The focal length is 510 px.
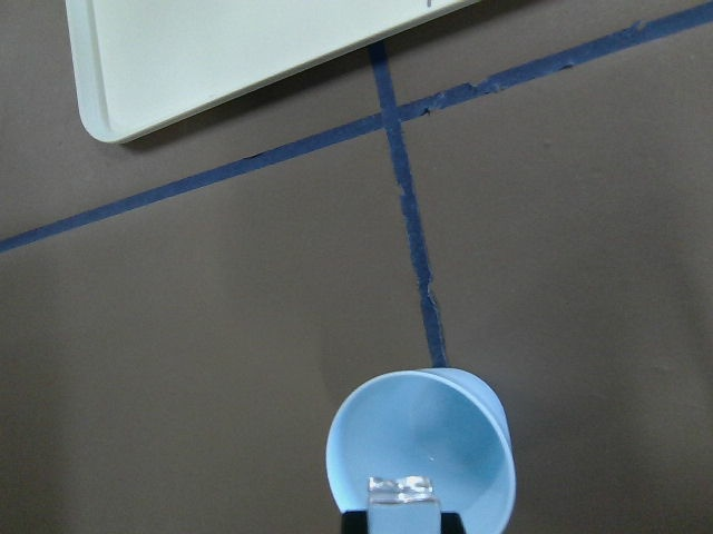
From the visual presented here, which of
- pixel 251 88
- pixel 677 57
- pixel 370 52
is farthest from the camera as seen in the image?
pixel 251 88

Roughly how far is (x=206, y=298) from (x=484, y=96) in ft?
0.71

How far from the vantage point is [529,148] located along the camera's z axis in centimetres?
27.6

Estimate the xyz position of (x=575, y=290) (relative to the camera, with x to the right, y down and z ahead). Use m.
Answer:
(0.112, 0.013, 0.265)

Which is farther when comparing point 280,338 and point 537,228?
point 280,338

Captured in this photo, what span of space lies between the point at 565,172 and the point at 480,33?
0.304 feet

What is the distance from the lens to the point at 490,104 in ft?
0.93

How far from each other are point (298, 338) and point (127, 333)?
0.14m

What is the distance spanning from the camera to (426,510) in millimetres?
146

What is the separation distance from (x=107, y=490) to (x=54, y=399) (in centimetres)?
8.3

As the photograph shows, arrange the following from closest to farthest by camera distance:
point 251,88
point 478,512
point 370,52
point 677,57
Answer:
point 478,512
point 677,57
point 370,52
point 251,88

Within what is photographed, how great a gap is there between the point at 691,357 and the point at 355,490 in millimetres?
170

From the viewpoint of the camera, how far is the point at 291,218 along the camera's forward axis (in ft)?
1.07

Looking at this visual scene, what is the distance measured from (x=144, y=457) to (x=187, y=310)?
110 millimetres

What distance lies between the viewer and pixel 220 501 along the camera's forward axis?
33.7 centimetres

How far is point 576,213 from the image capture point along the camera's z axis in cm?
26.6

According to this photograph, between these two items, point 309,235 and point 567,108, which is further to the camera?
point 309,235

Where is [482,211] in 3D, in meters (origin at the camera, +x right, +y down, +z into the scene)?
(0.069, -0.029, 0.284)

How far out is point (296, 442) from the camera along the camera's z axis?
1.046ft

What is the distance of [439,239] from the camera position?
292 mm

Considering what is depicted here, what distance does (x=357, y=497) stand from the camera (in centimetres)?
22.6

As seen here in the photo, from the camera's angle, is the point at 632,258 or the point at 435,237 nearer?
the point at 632,258

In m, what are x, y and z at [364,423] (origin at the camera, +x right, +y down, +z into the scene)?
(0.003, 0.073, 0.238)
